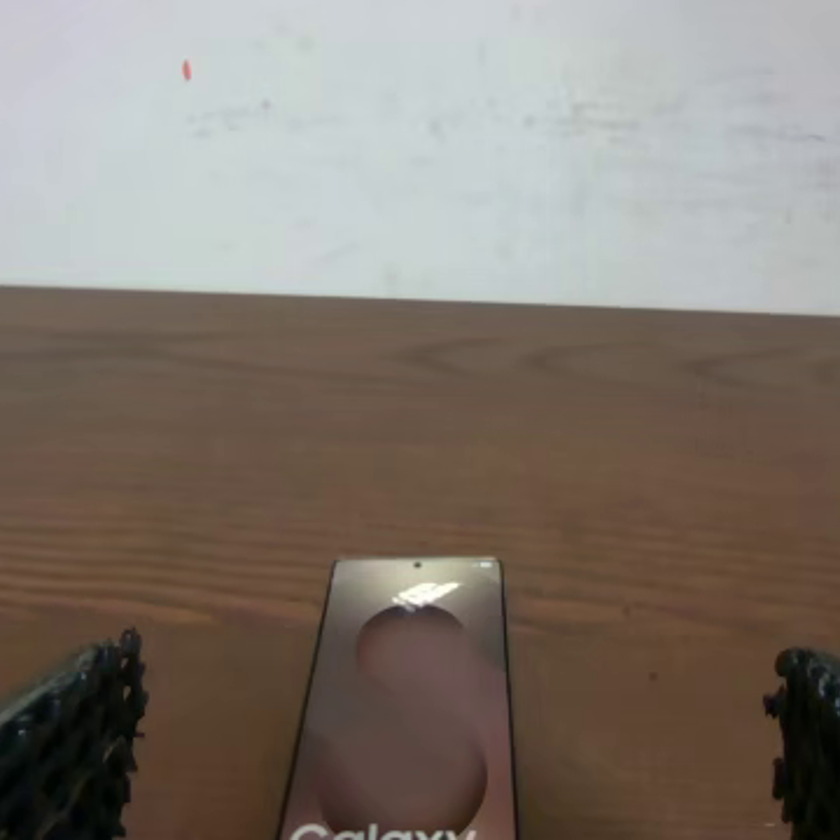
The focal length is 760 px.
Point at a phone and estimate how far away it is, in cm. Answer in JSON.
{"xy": [402, 771], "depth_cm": 26.0}
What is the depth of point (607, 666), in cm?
30.8
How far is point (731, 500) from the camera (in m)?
0.405
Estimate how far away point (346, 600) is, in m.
0.321
